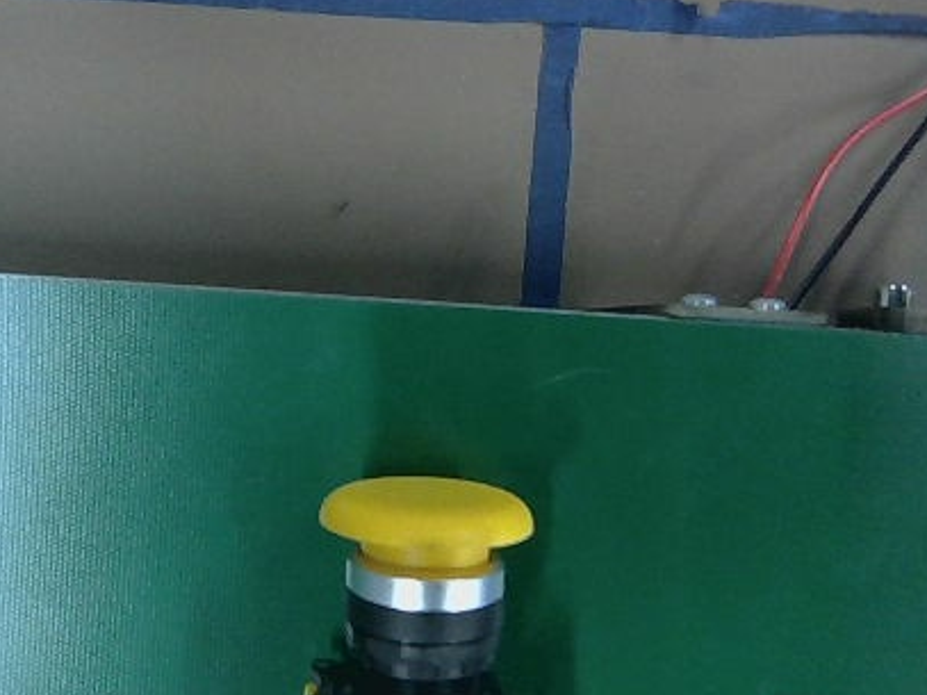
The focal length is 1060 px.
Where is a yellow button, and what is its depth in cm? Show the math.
Pixel: (417, 525)
Opposite edges: (326, 526), (531, 526)
Span in the image = 531 − 326 = 205 px
True span ≈ 3.9 cm
Distance from the camera = focal length × true span / span in the image = 1060 × 3.9 / 205 = 20.2 cm
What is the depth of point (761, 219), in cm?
28.2
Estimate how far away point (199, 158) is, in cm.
28.3
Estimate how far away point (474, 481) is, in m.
0.216
